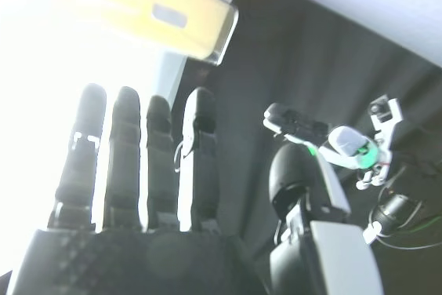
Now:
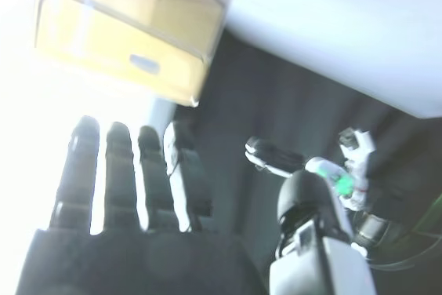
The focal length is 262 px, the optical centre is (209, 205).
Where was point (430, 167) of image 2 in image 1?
out of view
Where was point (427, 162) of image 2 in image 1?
out of view
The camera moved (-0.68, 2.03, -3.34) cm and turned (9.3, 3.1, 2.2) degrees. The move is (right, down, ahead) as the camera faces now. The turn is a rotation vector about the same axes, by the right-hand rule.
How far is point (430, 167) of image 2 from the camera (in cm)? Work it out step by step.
In image 1: out of view, so can't triangulate
Depth ~ 79.2 cm
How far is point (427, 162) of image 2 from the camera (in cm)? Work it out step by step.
In image 1: out of view, so can't triangulate
Depth ~ 78.9 cm
